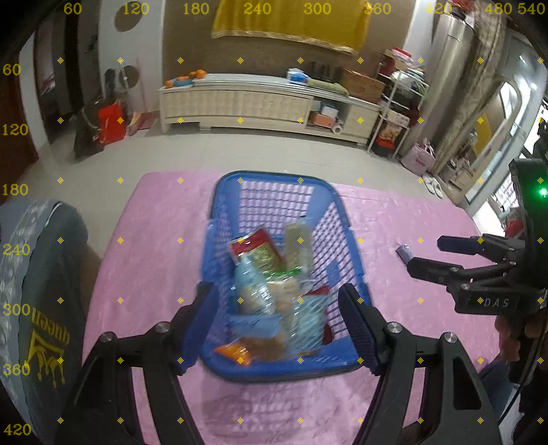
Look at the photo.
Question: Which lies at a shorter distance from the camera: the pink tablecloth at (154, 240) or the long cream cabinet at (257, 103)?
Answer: the pink tablecloth

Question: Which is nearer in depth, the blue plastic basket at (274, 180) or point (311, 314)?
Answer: The nearer one is point (311, 314).

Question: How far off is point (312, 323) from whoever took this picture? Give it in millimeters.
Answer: 233 millimeters.

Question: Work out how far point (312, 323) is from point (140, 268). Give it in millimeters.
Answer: It comes to 286 millimeters.

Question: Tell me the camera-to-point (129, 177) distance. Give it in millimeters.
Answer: Somewhere near 1013 millimeters.

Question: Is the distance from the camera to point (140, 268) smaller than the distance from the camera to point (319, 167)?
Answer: Yes.

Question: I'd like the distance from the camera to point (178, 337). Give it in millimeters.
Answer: Maybe 70 millimeters.

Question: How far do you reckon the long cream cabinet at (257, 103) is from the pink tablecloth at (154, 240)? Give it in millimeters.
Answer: I get 1310 millimeters.

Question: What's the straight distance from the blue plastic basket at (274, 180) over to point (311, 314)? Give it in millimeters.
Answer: Estimated: 190 millimeters.

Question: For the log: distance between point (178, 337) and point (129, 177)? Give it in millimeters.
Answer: They're about 1321 millimeters apart.

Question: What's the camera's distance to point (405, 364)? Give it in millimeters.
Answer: Looks like 53 millimeters.

